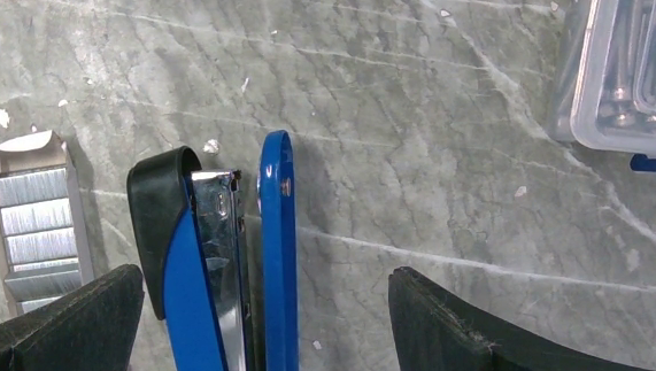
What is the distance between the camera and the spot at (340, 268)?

215 mm

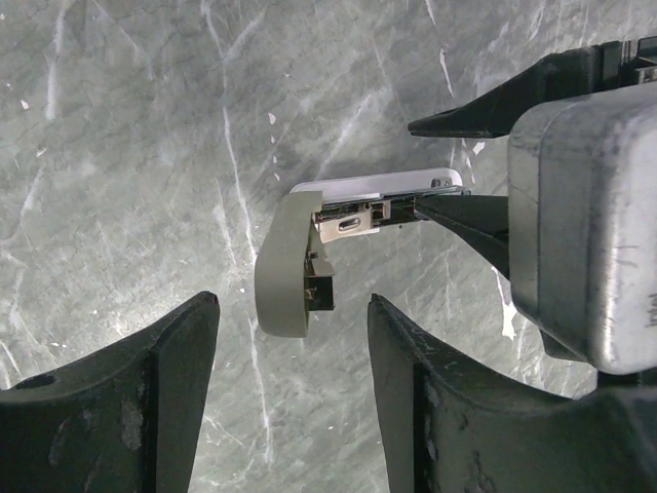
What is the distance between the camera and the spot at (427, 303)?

299 mm

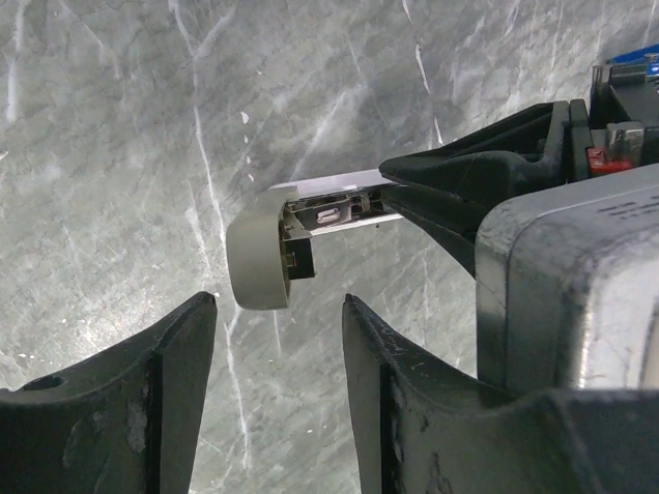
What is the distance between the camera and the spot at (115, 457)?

67 mm

